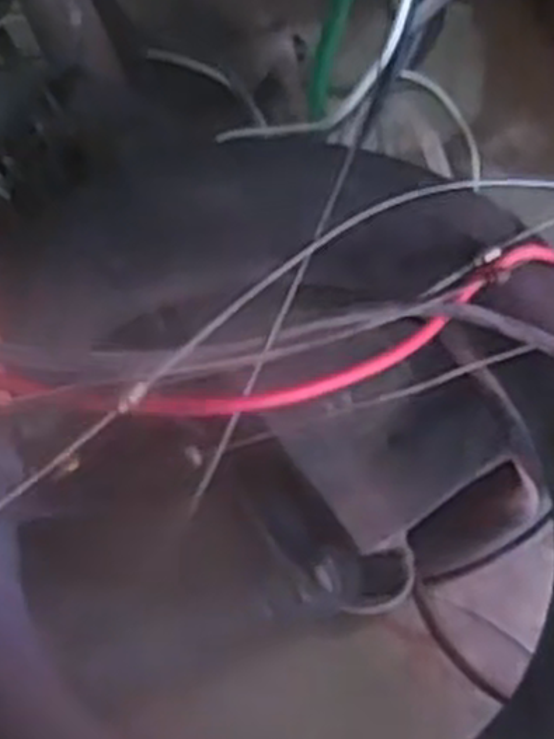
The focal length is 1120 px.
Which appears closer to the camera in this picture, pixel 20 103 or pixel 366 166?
pixel 366 166

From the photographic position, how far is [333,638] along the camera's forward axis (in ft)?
1.83

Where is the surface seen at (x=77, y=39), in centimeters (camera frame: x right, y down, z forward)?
(-9.8, -16.2, 57.4)

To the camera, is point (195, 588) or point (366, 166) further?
point (195, 588)

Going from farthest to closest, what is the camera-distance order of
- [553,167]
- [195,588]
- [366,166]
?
[553,167] → [195,588] → [366,166]

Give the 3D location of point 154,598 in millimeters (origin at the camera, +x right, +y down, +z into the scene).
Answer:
(-61, 114, 558)

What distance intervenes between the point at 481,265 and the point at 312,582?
0.18m

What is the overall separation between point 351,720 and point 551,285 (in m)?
0.25

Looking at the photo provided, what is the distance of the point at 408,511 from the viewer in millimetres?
511

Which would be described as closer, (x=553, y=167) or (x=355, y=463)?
(x=355, y=463)

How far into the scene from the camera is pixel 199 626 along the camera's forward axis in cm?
55.6

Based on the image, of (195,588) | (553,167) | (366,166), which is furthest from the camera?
(553,167)

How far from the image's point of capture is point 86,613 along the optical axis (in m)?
0.56

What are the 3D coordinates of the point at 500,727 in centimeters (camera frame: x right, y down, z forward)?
(10.6, 17.0, 51.9)

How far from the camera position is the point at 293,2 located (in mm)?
609

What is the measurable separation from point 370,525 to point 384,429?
0.04 metres

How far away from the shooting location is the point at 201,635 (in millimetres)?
556

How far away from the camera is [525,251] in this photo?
1.509 feet

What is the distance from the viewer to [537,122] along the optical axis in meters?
0.63

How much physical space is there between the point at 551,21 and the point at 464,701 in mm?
369

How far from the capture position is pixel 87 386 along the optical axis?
1.152 ft

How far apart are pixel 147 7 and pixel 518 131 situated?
0.704ft
